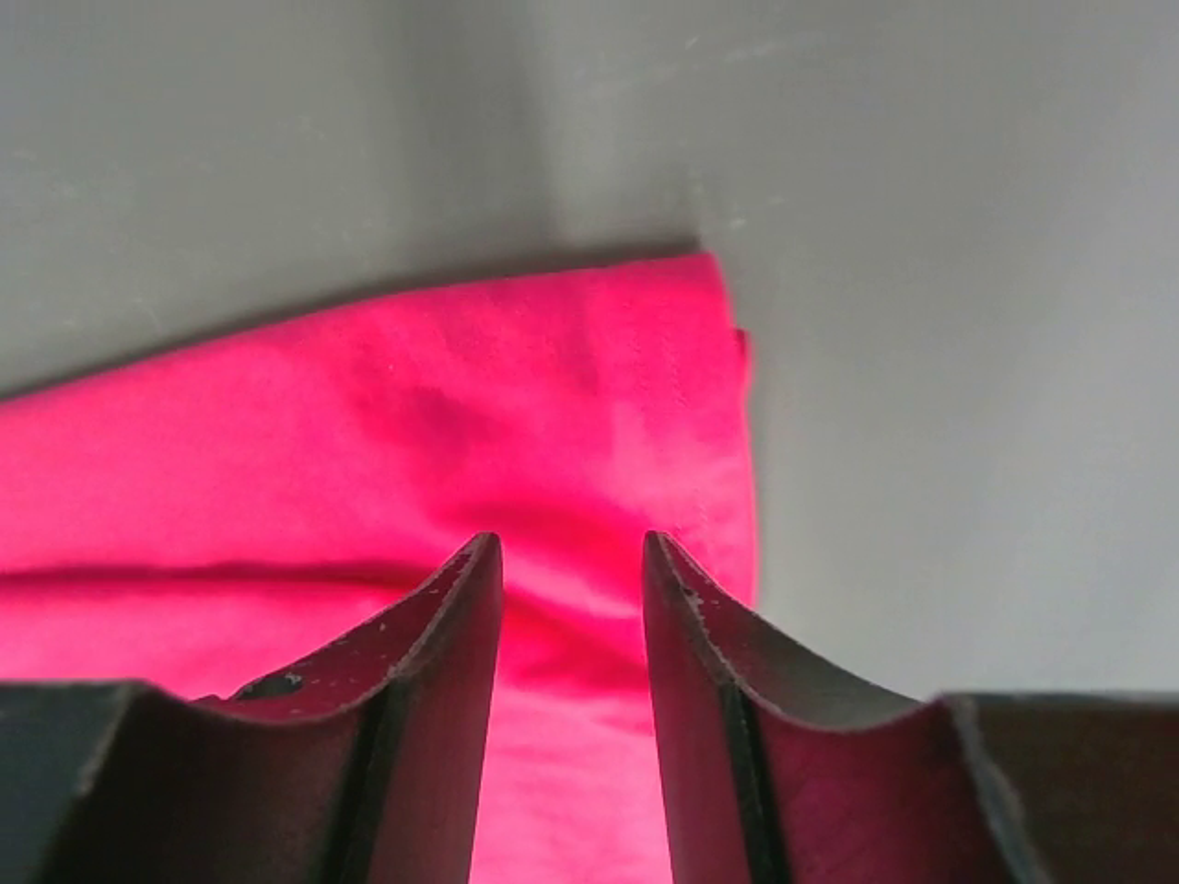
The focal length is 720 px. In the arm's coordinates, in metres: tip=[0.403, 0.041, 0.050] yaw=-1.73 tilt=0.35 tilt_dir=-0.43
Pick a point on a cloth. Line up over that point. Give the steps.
Cloth: at (461, 424)
Where the gripper would land: (563, 480)
Offset right in the image ~ -0.023 m
Offset up in the image ~ 0.015 m
Image right, in the arm's axes = (cos(yaw), sin(yaw)) = (cos(-1.73), sin(-1.73)) = (-0.159, -0.987)
Image up, in the arm's axes = (-sin(yaw), cos(yaw)) = (0.987, -0.159)
Move = offset right * image right + offset up * image up = -0.023 * (-0.159, -0.987) + 0.015 * (0.987, -0.159) = (0.018, 0.020) m
Target = tip + move = (0.403, 0.041) + (0.018, 0.020) = (0.421, 0.061) m
Length of the move = sqrt(0.018**2 + 0.020**2) = 0.027 m
Lined up before the move (within 0.02 m)? 0.027 >= 0.02, so no
